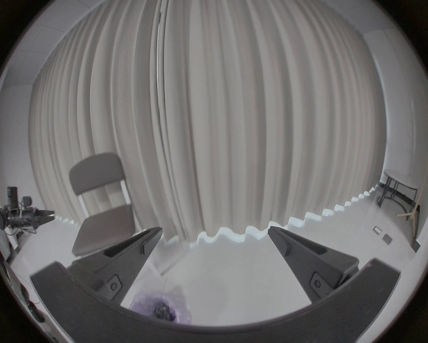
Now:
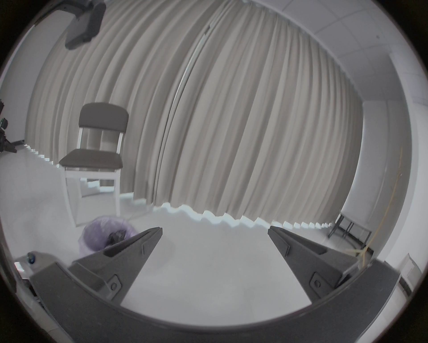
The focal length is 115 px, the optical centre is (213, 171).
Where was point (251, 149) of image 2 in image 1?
[281, 138]
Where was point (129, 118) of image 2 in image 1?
[121, 159]
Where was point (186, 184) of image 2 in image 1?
[216, 208]
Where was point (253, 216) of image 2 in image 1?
[301, 214]
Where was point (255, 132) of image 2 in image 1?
[279, 115]
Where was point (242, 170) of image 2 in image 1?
[278, 168]
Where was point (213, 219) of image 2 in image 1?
[258, 234]
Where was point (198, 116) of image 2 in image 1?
[199, 124]
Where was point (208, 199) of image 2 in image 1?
[248, 214]
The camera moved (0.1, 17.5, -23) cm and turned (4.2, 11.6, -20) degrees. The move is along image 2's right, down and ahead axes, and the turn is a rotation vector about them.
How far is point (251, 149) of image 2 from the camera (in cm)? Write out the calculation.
Same point in image 1: (281, 138)
Lens distortion: too large to triangulate
Estimated depth ≈ 98.7 cm
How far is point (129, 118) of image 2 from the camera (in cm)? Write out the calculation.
Same point in image 1: (121, 159)
Lens distortion: too large to triangulate
Estimated depth ≈ 76.6 cm
